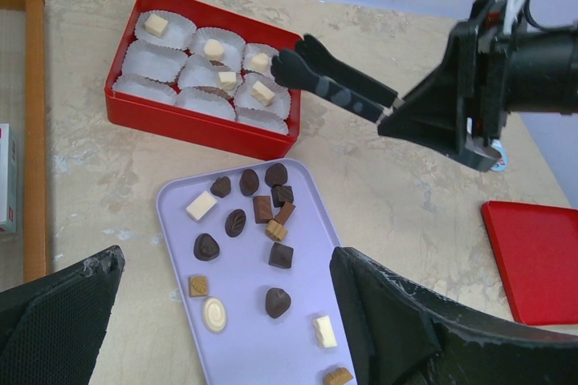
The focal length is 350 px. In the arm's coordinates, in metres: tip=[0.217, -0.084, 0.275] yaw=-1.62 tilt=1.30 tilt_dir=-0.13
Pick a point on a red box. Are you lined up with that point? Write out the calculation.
Red box: at (196, 132)
Where the gripper would land if lowered straight down: (177, 320)
Gap right in the picture ≈ 0.000 m
Gap up in the picture ≈ 0.229 m
Picture right, in the arm's axes = (cos(yaw), sin(yaw)) = (cos(-1.62), sin(-1.62)) = (-0.049, -0.999)
Picture up, in the arm's axes = (-sin(yaw), cos(yaw)) = (0.999, -0.049)
Move = gap right × picture right + gap up × picture up = 0.000 × (-0.049, -0.999) + 0.229 × (0.999, -0.049) = (0.229, -0.011) m
New position = tip + move = (0.217, -0.084) + (0.229, -0.011) = (0.446, -0.095) m
Distance to move = √(0.229² + (-0.011)²) = 0.229 m
Lined up (within 0.02 m)? 0.229 ≥ 0.02, so no
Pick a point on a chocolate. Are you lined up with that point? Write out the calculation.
Chocolate: at (205, 246)
Where the gripper would land if lowered straight down: (177, 320)
Gap right in the picture ≈ 0.023 m
Gap up in the picture ≈ 0.081 m
Picture right, in the arm's axes = (cos(yaw), sin(yaw)) = (cos(-1.62), sin(-1.62)) = (-0.049, -0.999)
Picture up, in the arm's axes = (-sin(yaw), cos(yaw)) = (0.999, -0.049)
Move = gap right × picture right + gap up × picture up = 0.023 × (-0.049, -0.999) + 0.081 × (0.999, -0.049) = (0.080, -0.027) m
New position = tip + move = (0.217, -0.084) + (0.080, -0.027) = (0.297, -0.111) m
Distance to move = √(0.080² + (-0.027)²) = 0.084 m
Lined up (within 0.02 m)? 0.084 ≥ 0.02, so no
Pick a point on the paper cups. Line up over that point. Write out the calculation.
Paper cups: at (147, 61)
Where the gripper would land if lowered straight down: (177, 320)
Gap right in the picture ≈ -0.076 m
Gap up in the picture ≈ 0.333 m
Picture right, in the arm's axes = (cos(yaw), sin(yaw)) = (cos(-1.62), sin(-1.62)) = (-0.049, -0.999)
Picture up, in the arm's axes = (-sin(yaw), cos(yaw)) = (0.999, -0.049)
Move = gap right × picture right + gap up × picture up = -0.076 × (-0.049, -0.999) + 0.333 × (0.999, -0.049) = (0.336, 0.060) m
New position = tip + move = (0.217, -0.084) + (0.336, 0.060) = (0.553, -0.024) m
Distance to move = √(0.336² + 0.060²) = 0.341 m
Already lined up (within 0.02 m)? 0.341 ≥ 0.02, so no
